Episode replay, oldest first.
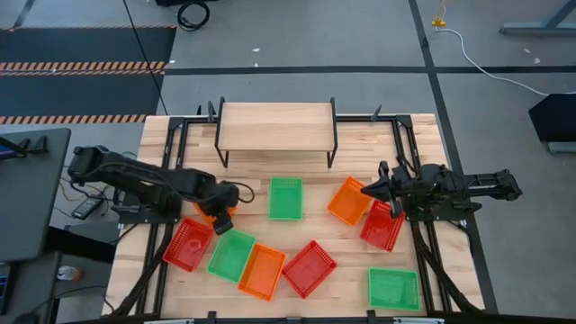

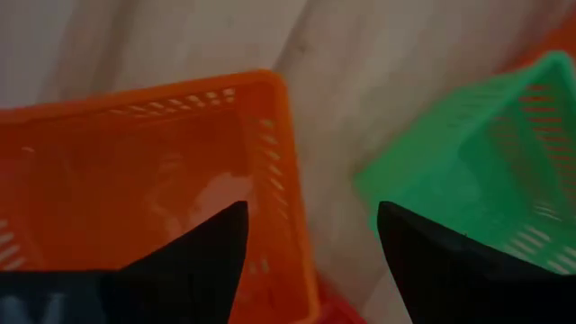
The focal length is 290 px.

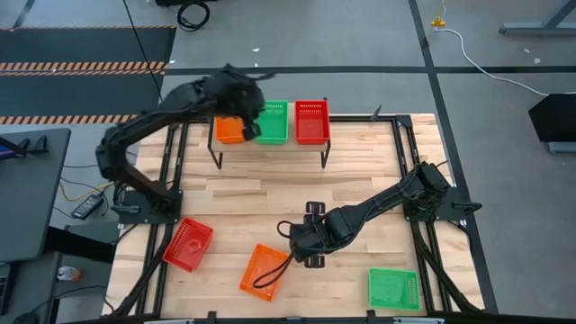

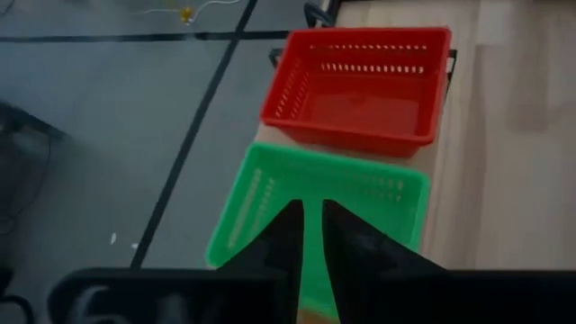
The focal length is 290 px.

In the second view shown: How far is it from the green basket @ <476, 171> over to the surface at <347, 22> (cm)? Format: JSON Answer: {"value_cm": 14.1}
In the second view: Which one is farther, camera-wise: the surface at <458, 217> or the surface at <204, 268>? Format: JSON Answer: {"value": "surface at <458, 217>"}
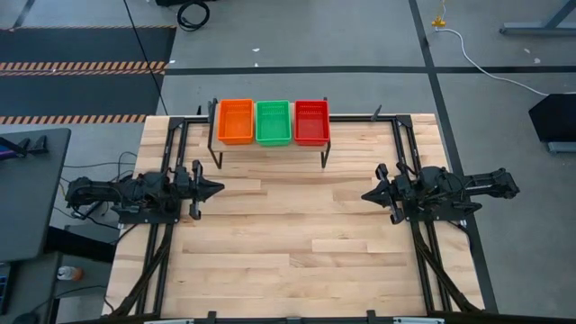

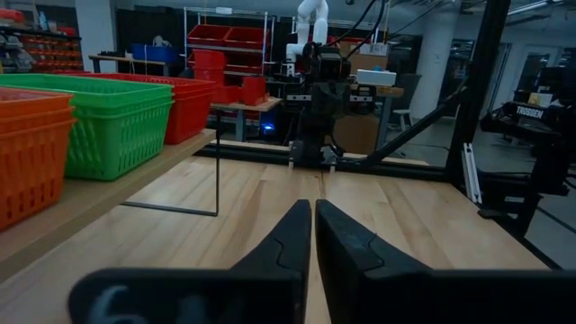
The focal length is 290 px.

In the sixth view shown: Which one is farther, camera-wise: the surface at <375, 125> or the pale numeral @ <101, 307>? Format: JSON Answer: {"value": "surface at <375, 125>"}
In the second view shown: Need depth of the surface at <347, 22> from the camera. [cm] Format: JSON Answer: {"value_cm": 16.7}
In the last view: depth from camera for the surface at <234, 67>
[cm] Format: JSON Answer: {"value_cm": 469.6}
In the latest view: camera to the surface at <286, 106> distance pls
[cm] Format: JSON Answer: {"value_cm": 59.6}
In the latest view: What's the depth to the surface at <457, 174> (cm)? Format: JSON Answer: {"value_cm": 76.1}
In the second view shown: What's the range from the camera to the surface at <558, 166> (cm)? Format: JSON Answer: {"value_cm": 17.3}
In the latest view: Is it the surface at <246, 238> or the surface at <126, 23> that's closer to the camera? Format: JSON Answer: {"value": "surface at <246, 238>"}
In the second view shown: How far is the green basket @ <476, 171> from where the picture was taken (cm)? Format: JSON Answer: {"value_cm": 21.0}
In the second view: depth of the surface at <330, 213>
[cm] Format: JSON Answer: {"value_cm": 19.8}
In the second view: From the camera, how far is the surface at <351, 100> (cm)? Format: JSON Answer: {"value_cm": 18.0}
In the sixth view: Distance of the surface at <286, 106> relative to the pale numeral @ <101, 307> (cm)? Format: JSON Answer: {"value_cm": 57.8}
